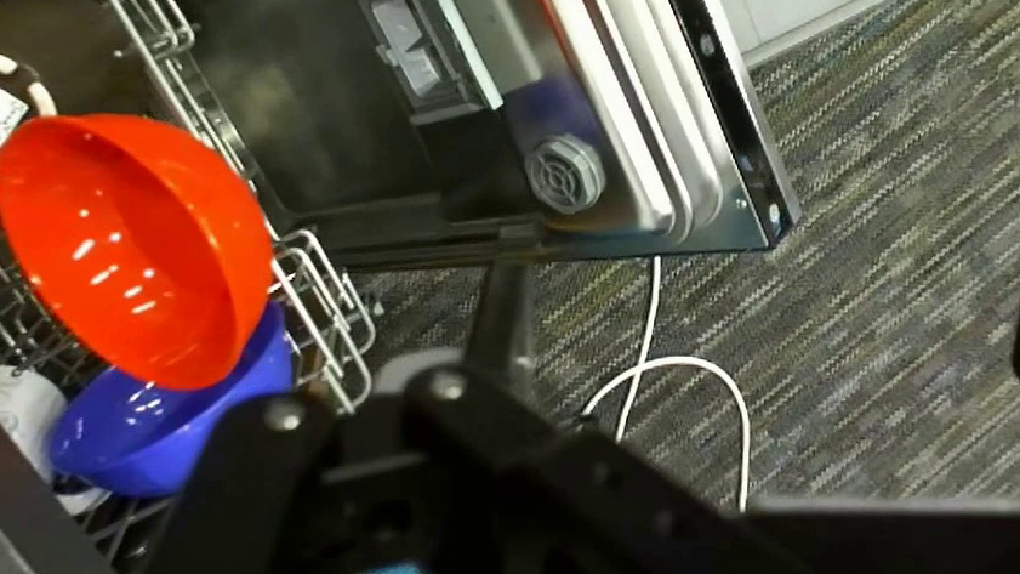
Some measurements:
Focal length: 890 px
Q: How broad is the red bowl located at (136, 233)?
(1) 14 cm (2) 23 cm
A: (1)
